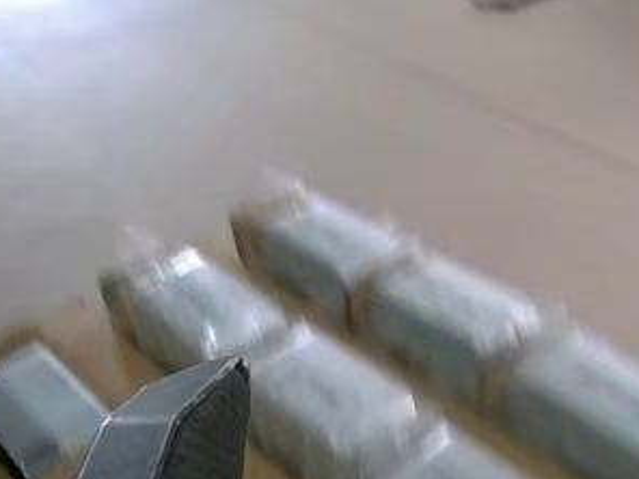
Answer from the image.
<question>Let me know the depth of the point at (x=529, y=357).
A: 0.182 m B: 0.355 m</question>
<answer>A</answer>
<question>Let me know the depth of the point at (x=195, y=359).
A: 0.197 m B: 0.345 m</question>
<answer>A</answer>
<question>Let me know the depth of the point at (x=162, y=326).
A: 0.384 m B: 0.207 m C: 0.712 m D: 1.320 m</question>
<answer>B</answer>
<question>Let me know the depth of the point at (x=31, y=346).
A: 0.210 m B: 0.904 m C: 0.556 m D: 0.342 m</question>
<answer>A</answer>
<question>Let me know the depth of the point at (x=61, y=434).
A: 0.840 m B: 0.389 m C: 0.180 m</question>
<answer>C</answer>
<question>Let me know the depth of the point at (x=156, y=266).
A: 0.217 m B: 1.136 m C: 0.377 m D: 0.655 m</question>
<answer>A</answer>
<question>what is distance between the point at (x=637, y=182) and the point at (x=156, y=266)
A: 0.666 m B: 0.362 m C: 0.197 m</question>
<answer>C</answer>
<question>how far is it the point at (x=61, y=434) to the point at (x=529, y=357)
A: 0.057 m B: 0.101 m</question>
<answer>B</answer>
